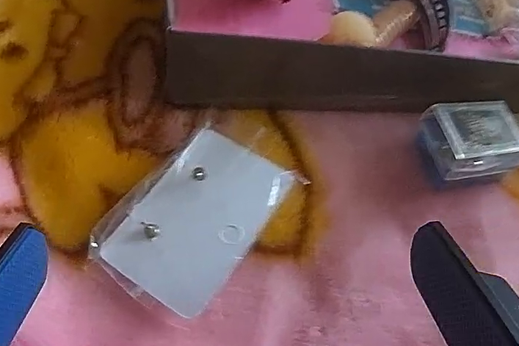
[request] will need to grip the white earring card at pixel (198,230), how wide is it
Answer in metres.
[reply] 0.042 m wide.
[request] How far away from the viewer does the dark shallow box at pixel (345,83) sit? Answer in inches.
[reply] Close to 7.2 in.
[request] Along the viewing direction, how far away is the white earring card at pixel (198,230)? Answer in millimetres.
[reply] The depth is 144 mm.
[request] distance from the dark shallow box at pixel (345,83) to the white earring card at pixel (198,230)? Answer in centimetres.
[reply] That's roughly 8.7 cm.
